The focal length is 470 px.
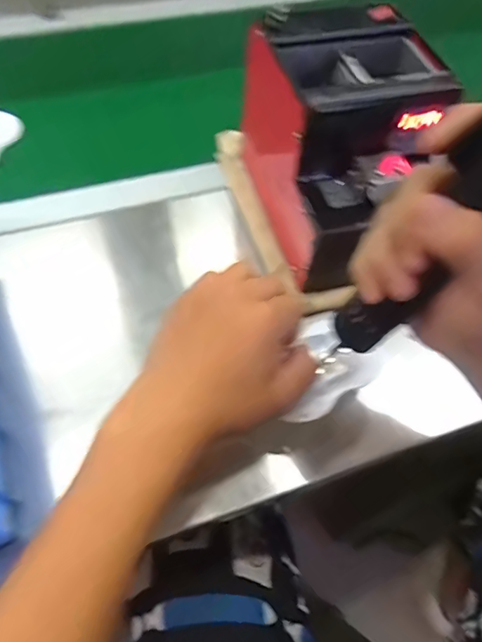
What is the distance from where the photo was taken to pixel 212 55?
0.493 metres

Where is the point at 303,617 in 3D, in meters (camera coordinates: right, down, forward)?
(0.059, 0.276, 0.438)

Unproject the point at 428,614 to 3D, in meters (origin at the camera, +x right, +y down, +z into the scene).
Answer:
(0.308, 0.482, 0.772)

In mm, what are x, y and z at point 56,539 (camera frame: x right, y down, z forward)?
(-96, 114, 246)

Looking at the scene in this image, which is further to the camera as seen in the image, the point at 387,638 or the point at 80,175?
the point at 387,638

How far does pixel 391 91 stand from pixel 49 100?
1.414 ft

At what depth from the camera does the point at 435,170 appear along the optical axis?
210 mm

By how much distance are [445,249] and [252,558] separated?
334 millimetres

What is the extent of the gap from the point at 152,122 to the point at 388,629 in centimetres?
100.7

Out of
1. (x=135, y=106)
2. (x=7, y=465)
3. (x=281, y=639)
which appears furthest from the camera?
(x=135, y=106)

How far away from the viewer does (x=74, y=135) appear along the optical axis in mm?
585

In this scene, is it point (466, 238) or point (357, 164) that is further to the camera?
point (357, 164)

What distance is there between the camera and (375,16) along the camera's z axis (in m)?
0.376

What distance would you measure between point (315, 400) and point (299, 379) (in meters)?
0.027

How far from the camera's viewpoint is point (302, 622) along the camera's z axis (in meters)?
0.436

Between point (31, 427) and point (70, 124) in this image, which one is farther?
point (70, 124)

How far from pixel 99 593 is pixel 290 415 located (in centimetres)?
15.0

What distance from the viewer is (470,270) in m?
0.207

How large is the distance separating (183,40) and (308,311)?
0.329 metres

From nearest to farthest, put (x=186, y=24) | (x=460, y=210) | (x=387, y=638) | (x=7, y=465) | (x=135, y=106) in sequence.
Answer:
(x=460, y=210) < (x=7, y=465) < (x=186, y=24) < (x=135, y=106) < (x=387, y=638)

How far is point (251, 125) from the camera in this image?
0.447 metres

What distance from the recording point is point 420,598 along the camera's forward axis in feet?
2.558

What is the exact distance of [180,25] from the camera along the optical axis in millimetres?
496
